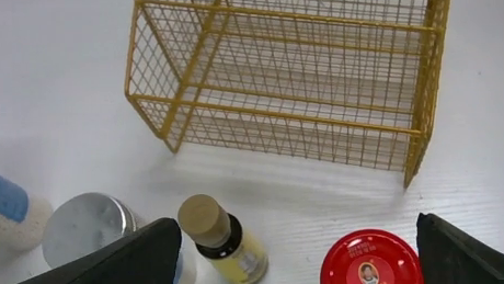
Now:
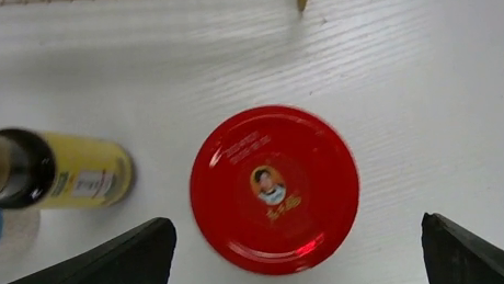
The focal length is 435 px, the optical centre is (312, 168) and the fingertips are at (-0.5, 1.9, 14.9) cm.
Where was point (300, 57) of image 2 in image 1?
[398, 218]
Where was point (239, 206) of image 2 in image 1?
[348, 283]
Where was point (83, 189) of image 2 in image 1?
[244, 262]
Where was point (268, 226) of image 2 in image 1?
out of view
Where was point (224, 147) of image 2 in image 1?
[347, 246]
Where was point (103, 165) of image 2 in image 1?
[256, 253]
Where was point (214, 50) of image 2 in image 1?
[339, 201]
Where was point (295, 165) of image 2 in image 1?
[387, 267]
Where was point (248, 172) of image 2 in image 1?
[358, 264]
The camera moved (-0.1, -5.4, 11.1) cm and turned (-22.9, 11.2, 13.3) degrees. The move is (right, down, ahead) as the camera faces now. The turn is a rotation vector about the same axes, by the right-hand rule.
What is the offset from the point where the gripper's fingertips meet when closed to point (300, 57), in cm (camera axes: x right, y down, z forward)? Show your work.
Same point in image 1: (398, 218)
Lens distortion: small
Corrected for the turn = (398, 218) rotated by (22.9, -11.2, -13.3) degrees = (302, 30)
Disparity in y = 30 − 57 = -27 px
Pixels from centre = 30 − 168 = -138 px
Depth = (focal length × move down − pixels from centre × move ahead) ÷ disparity = (435 × (-5.4) − (-138) × 11.1) ÷ (-27) = (-2349 − (-1531.8)) ÷ (-27) = -817.2 ÷ (-27) = 30.3 cm
Right of the camera = (x − centre x) × depth ÷ focal length = (300 − 312) × 30.3 ÷ 435 = -0.8 cm
Down from the camera = (y − centre y) × depth ÷ focal length = (57 − 168) × 30.3 ÷ 435 = -7.7 cm
Offset = (right, down, depth) − fingertips = (-0.8, -7.7, 30.3) − (-0.5, 1.9, 14.9) = (-0.3, -9.6, 15.4) cm
Between the fingers? no
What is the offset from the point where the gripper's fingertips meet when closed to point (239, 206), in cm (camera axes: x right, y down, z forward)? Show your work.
Same point in image 1: (348, 283)
Lens distortion: small
Corrected for the turn = (348, 283) rotated by (22.9, -11.2, -13.3) degrees = (267, 106)
Disparity in y = 106 − 206 = -100 px
Pixels from centre = 106 − 168 = -62 px
Depth = (focal length × move down − pixels from centre × move ahead) ÷ disparity = (435 × (-5.4) − (-62) × 11.1) ÷ (-100) = (-2349 − (-688.2)) ÷ (-100) = -1660.8 ÷ (-100) = 16.6 cm
Right of the camera = (x − centre x) × depth ÷ focal length = (239 − 312) × 16.6 ÷ 435 = -2.8 cm
Down from the camera = (y − centre y) × depth ÷ focal length = (206 − 168) × 16.6 ÷ 435 = 1.5 cm
Offset = (right, down, depth) − fingertips = (-2.8, 1.5, 16.6) − (-0.5, 1.9, 14.9) = (-2.3, -0.4, 1.7) cm
Between the fingers? maybe
